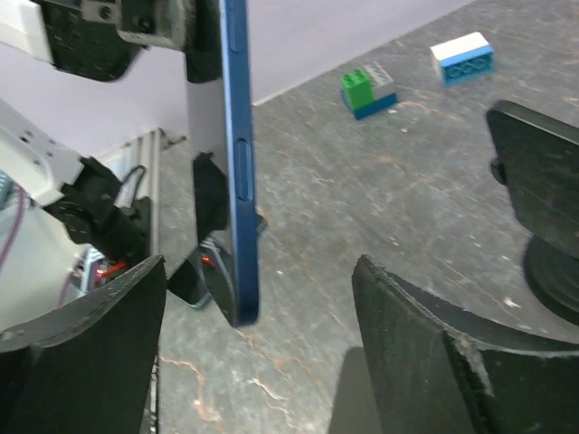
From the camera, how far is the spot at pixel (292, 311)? 41 cm.
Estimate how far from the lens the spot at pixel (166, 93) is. 74 cm.
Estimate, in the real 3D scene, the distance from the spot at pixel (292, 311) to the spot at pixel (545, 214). 25 cm.
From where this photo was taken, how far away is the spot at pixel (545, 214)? 24 cm.
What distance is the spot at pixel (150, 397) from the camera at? 40 cm.
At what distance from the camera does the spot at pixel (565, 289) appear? 33 cm.
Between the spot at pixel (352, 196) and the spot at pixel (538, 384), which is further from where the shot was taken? The spot at pixel (352, 196).
